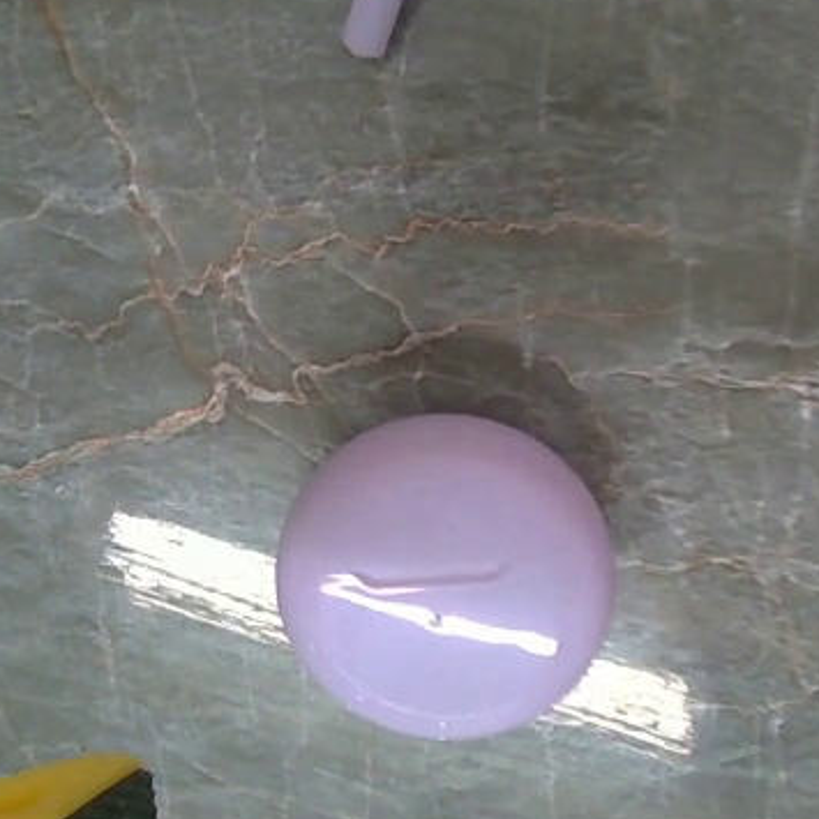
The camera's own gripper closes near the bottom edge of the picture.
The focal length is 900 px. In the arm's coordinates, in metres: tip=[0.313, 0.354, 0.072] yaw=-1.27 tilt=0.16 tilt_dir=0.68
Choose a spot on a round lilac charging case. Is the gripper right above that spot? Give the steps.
Round lilac charging case: pixel (446, 575)
Where the gripper would land: (525, 637)
Gap right in the picture: about -0.011 m
Gap up in the picture: about 0.010 m
Picture right, in the arm's axes = (cos(yaw), sin(yaw)) = (cos(-1.27), sin(-1.27)) = (0.296, -0.955)
Picture up, in the arm's axes = (-sin(yaw), cos(yaw)) = (0.955, 0.296)
Move = gap right * picture right + gap up * picture up = -0.011 * (0.296, -0.955) + 0.010 * (0.955, 0.296) = (0.006, 0.013) m
New position = tip + move = (0.313, 0.354) + (0.006, 0.013) = (0.319, 0.367) m
Distance to move = sqrt(0.006^2 + 0.013^2) = 0.014 m
Lined up (within 0.02 m)? 0.014 < 0.02, so yes
